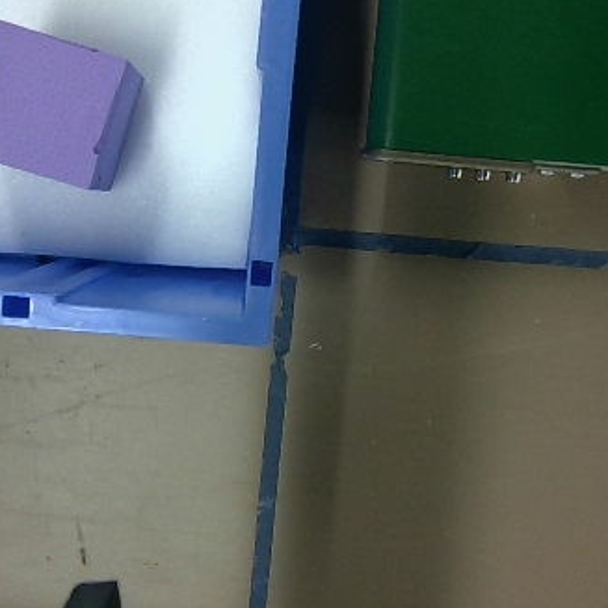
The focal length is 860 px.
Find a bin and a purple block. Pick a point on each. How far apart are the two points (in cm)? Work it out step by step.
Bin: at (30, 298), depth ≈ 34.2 cm
Purple block: at (45, 103), depth ≈ 38.1 cm
Gap in the image plane ≈ 8.6 cm
Depth gap = 38.1 - 34.2 = 3.9 cm
Straight-line distance = sqrt(gap in the image plane^2 + depth gap^2) = sqrt(8.6^2 + 3.9^2) = 9.4 cm
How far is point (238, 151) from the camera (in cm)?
44.1
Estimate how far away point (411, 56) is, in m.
0.404
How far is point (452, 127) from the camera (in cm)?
40.7
